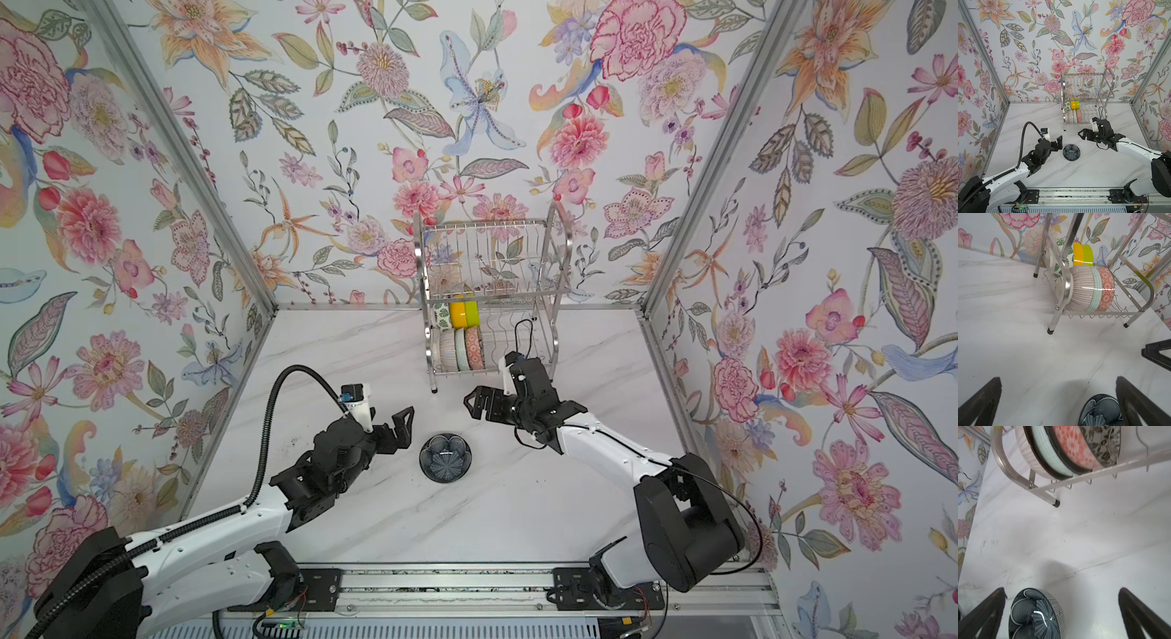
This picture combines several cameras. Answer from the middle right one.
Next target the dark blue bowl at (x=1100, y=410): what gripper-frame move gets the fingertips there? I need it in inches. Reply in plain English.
Estimate: 3.0 inches right, 5.9 inches down and 2.4 inches forward.
